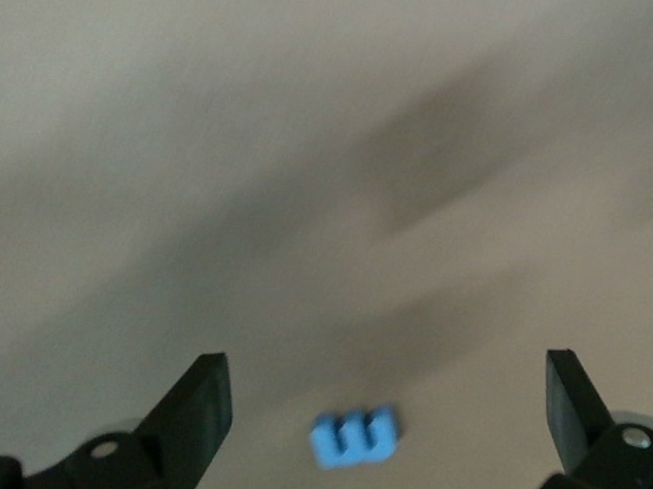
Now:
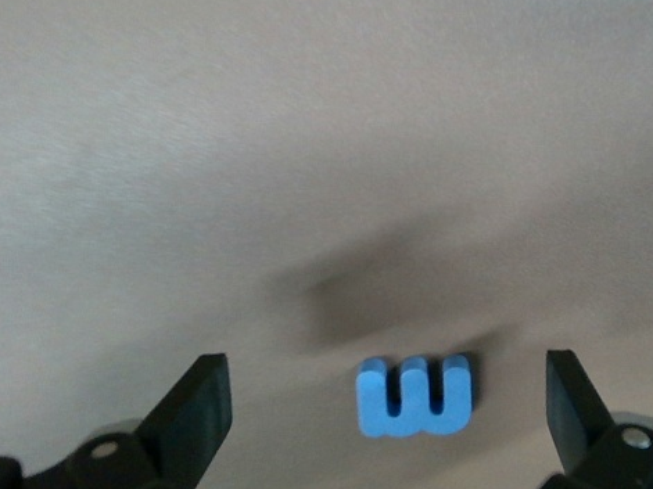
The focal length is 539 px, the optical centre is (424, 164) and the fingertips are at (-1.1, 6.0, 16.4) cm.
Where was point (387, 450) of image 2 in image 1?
[338, 477]
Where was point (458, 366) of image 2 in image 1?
[384, 417]
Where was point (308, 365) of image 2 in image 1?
[275, 417]
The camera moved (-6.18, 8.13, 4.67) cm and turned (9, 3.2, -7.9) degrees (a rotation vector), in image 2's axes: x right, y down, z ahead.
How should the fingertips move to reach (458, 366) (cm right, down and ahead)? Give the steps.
Match in image 1: (384, 417)
Lens distortion: small
With the camera's turn undone = (384, 417) rotated by (-9, -3.2, 7.9) degrees = (304, 521)
Disparity in y = 521 - 366 = 155 px
Pixels from centre = 521 - 164 = 357 px
Depth = (focal length * move down - pixels from centre * move ahead) / disparity = (539 * 8.13 - 357 * 4.67) / 155 = (4382.07 - 1667.19) / 155 = 2714.88 / 155 = 17.5 cm
Right of the camera = (x - centre x) * depth / focal length = (458 - 424) * 17.5 / 539 = 1.1 cm
Down from the camera = (y - centre y) * depth / focal length = (366 - 164) * 17.5 / 539 = 6.6 cm
From the fingertips = (right, down, depth) - fingertips = (1.1, 6.6, 17.5) - (-1.1, 6.0, 16.4) = (2.2, 0.6, 1.1) cm
Between the fingers? maybe
